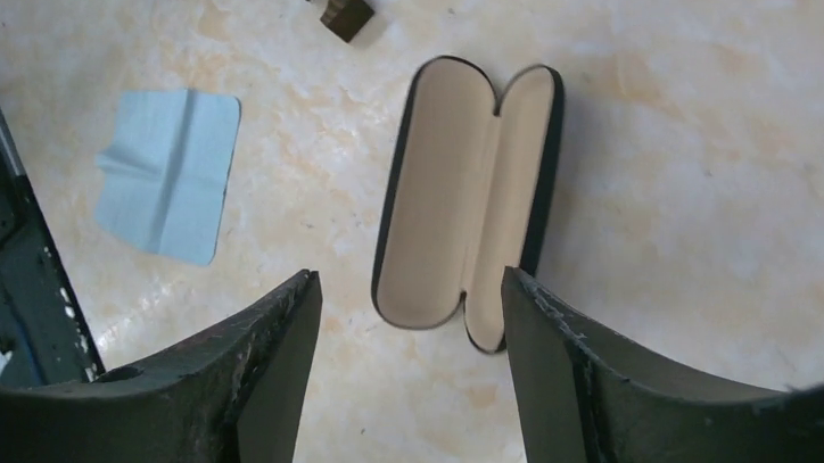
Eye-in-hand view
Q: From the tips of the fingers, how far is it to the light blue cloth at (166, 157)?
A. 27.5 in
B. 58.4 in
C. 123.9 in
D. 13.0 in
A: D. 13.0 in
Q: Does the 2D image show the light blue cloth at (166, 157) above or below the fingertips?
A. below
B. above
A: B. above
